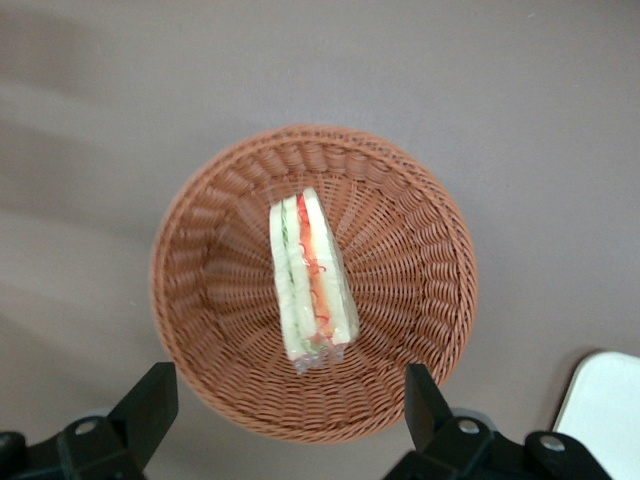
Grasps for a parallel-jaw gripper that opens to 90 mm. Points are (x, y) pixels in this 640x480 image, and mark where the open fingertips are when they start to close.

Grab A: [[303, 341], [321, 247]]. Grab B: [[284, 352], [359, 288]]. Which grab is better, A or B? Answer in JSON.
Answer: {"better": "B", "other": "finger_hits_object"}

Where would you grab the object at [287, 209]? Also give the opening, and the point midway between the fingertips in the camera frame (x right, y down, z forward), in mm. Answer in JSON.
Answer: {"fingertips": [[264, 304], [361, 287]], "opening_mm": 77, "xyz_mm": [-8, 40, 304]}

